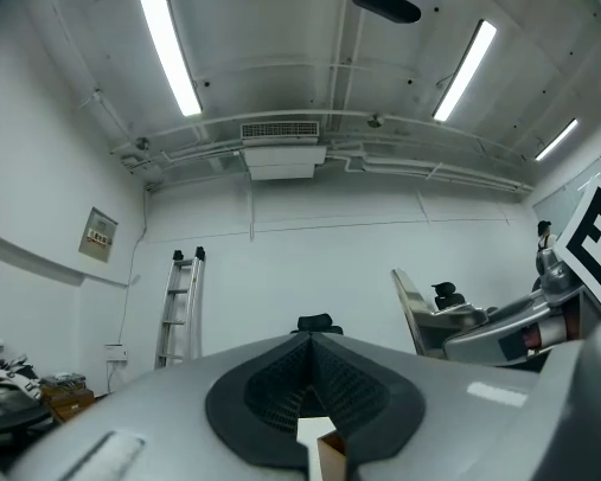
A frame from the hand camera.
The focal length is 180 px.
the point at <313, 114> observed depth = 489.4 cm
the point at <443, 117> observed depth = 340.7 cm
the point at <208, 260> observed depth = 497.4 cm
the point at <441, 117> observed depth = 342.2 cm
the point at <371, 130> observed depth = 562.0 cm
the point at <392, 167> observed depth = 503.6 cm
